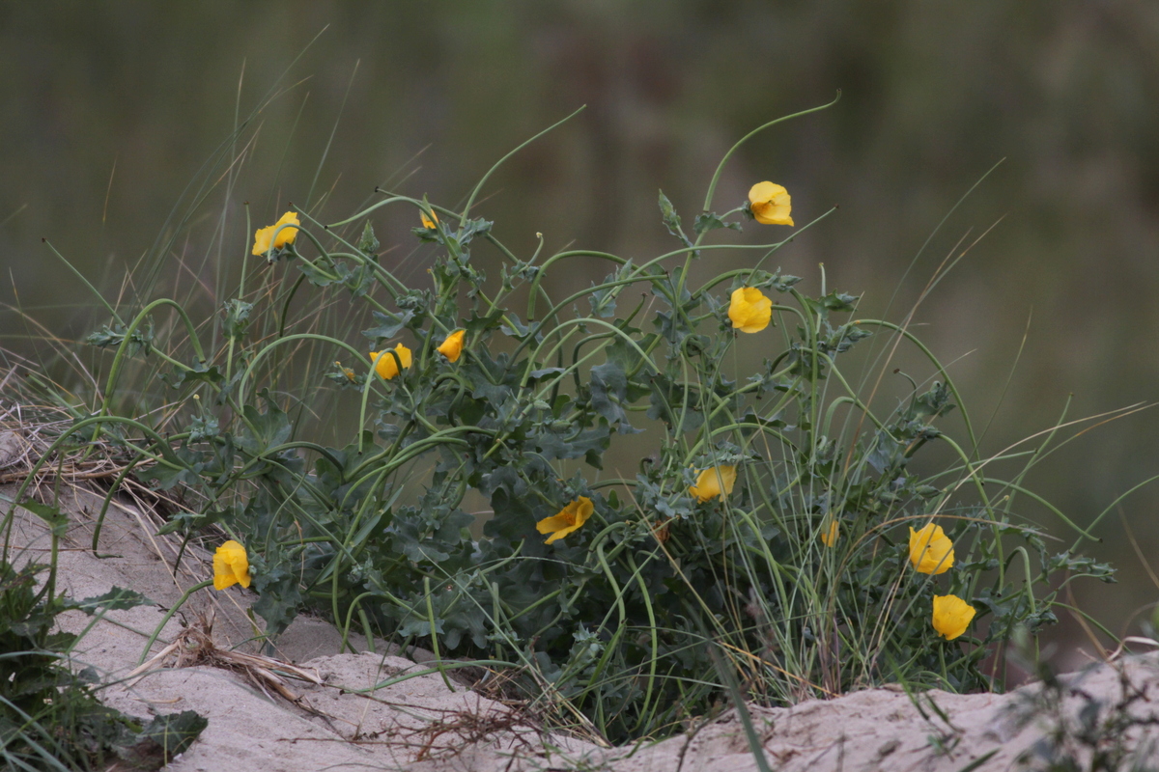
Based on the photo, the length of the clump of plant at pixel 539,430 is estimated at 1.14m.
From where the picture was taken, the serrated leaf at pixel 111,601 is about 1.38m away.
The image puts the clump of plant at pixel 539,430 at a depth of 1.72m.
